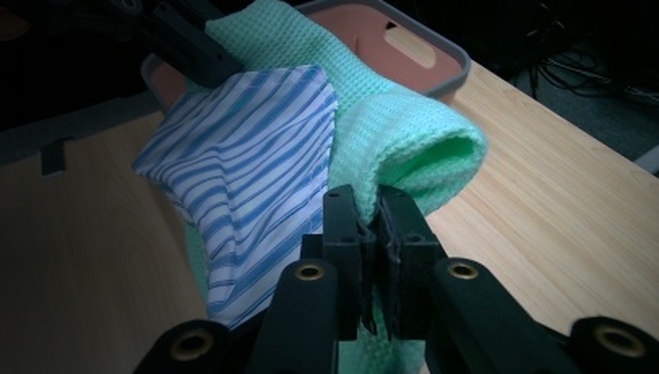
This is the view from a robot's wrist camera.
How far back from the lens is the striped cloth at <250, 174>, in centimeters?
15.1cm
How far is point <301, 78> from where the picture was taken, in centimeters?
16.0cm
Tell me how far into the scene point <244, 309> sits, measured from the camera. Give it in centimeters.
10.7cm
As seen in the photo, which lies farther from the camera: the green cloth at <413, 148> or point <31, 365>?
point <31, 365>
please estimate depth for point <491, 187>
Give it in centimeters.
35.0cm
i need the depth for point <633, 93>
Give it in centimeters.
144.7cm
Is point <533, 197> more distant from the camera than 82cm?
no
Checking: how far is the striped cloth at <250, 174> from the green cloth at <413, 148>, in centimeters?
7.7cm
